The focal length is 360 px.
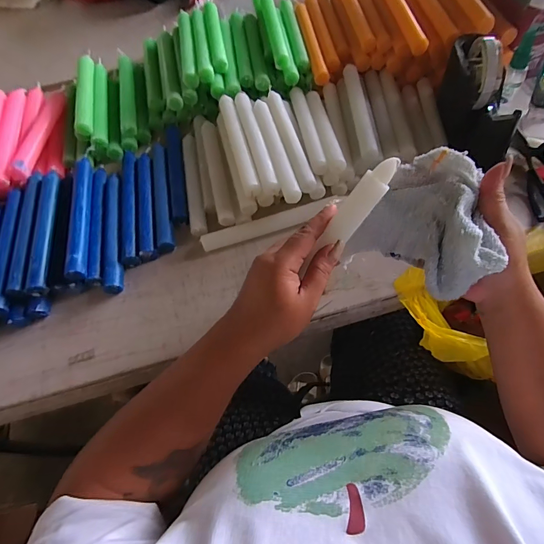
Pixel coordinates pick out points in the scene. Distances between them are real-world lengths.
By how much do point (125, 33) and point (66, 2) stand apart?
0.666ft

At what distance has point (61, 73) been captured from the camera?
2.657 feet

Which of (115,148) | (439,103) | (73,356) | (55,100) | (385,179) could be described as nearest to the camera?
(385,179)

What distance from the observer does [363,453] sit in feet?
0.786

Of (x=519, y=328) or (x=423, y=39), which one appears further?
(x=423, y=39)

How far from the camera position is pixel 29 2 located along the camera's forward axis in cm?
98.9

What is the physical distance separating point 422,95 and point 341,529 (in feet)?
1.963

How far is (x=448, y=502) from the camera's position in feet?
0.632

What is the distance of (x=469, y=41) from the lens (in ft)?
1.559

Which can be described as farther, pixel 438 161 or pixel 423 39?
pixel 423 39

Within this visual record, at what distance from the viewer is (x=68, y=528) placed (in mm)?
272

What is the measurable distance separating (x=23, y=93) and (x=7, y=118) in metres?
0.082

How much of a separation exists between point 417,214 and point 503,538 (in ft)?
0.791

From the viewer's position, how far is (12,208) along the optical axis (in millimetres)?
557

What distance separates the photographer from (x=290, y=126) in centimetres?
51.7

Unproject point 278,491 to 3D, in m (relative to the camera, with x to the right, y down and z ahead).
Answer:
(0.006, 0.147, 0.229)

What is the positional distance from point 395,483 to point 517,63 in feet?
1.702

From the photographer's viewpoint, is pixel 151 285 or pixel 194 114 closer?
pixel 151 285

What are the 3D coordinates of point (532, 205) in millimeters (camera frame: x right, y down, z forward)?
(347, -88, 434)

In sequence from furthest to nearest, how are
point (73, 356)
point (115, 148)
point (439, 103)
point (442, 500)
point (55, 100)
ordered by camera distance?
point (55, 100), point (115, 148), point (439, 103), point (73, 356), point (442, 500)

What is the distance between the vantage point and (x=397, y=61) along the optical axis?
56.2cm

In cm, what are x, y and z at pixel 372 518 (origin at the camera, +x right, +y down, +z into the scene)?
(6.2, 15.0, 20.0)

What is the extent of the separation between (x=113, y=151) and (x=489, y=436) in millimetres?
630
